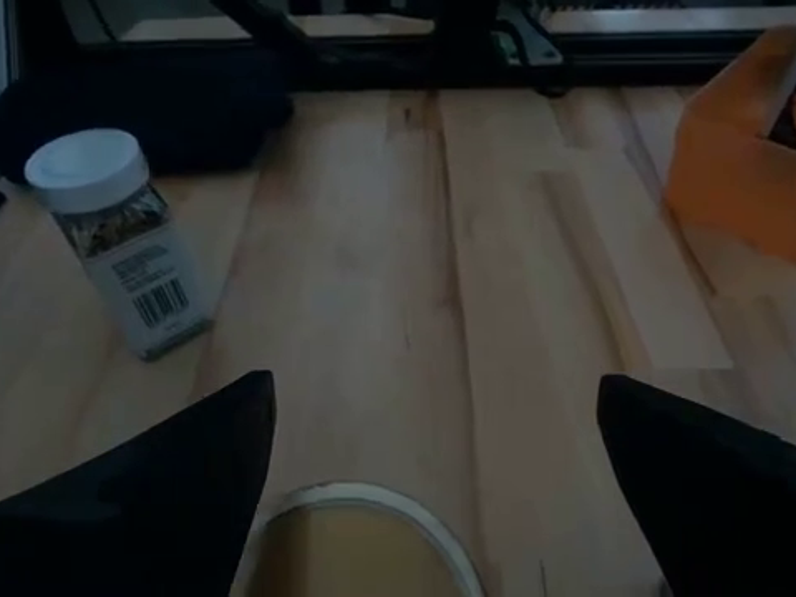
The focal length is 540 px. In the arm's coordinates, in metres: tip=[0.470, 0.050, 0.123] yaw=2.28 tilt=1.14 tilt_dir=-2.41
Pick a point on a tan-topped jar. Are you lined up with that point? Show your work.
Tan-topped jar: pixel (355, 539)
Spot straight below the gripper: (439, 596)
Gap right in the picture ≈ -0.019 m
Gap up in the picture ≈ -0.021 m (measured in the arm's xy plane; from this camera angle, the point appears above the landing spot)
Picture right, in the arm's axes = (cos(yaw), sin(yaw)) = (cos(2.28), sin(2.28)) = (-0.651, 0.759)
Picture up, in the arm's axes = (-sin(yaw), cos(yaw)) = (-0.759, -0.651)
Move = gap right × picture right + gap up × picture up = -0.019 × (-0.651, 0.759) + (-0.021) × (-0.759, -0.651) = (0.028, -0.001) m
New position = tip + move = (0.470, 0.050) + (0.028, -0.001) = (0.498, 0.049) m
Distance to move = √(0.028² + (-0.001)²) = 0.028 m
Lined up (within 0.02 m)? 0.028 ≥ 0.02, so no
